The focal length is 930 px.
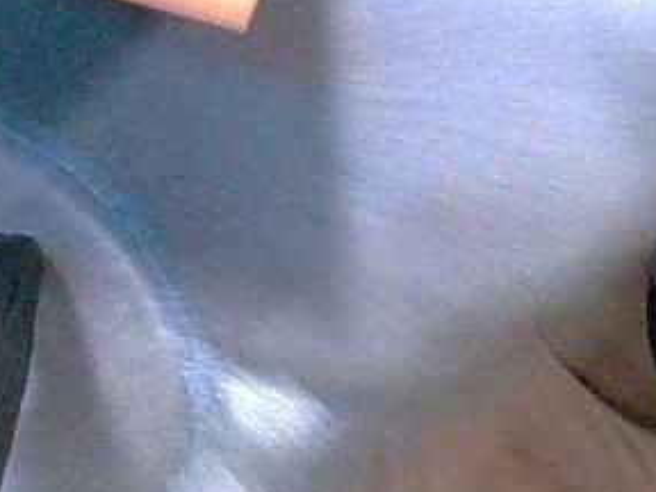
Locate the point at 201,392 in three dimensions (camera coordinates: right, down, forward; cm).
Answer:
(-1.7, 1.9, 12.2)

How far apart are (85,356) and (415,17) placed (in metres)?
0.060

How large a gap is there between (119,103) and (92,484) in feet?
0.184

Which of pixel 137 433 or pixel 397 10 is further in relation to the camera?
pixel 137 433

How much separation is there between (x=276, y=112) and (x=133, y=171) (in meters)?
0.018

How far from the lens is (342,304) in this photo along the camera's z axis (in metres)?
0.112

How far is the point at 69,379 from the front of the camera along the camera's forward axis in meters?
0.115

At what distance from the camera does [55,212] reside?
0.340 feet

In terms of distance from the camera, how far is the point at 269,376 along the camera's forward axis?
12.4 centimetres

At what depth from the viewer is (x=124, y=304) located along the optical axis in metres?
0.118

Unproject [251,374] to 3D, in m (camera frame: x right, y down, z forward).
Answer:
(-0.010, 0.017, 0.123)

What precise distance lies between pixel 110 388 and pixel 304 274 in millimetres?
32

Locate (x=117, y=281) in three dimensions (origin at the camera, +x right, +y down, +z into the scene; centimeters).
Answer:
(-2.5, 0.4, 10.8)

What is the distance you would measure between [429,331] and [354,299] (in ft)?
0.037

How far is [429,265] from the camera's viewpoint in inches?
4.39

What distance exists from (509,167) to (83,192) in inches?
1.93

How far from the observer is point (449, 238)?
11.1 centimetres

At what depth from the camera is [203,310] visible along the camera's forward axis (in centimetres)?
11.3

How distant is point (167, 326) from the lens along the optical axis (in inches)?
4.50
